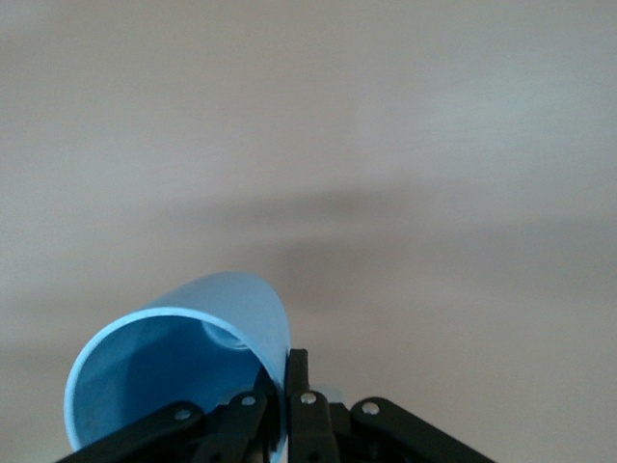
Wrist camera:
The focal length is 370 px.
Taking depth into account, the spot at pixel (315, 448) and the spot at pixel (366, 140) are 0.33 m apart.
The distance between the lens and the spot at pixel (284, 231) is 0.42 m.
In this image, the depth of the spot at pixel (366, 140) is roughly 0.38 m.
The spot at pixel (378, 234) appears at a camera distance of 0.40 m.
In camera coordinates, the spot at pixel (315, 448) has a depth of 0.09 m.
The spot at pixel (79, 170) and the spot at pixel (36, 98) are 0.11 m apart.
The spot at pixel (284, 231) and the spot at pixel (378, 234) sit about 0.10 m from each other.
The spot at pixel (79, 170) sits 0.48 m from the camera.
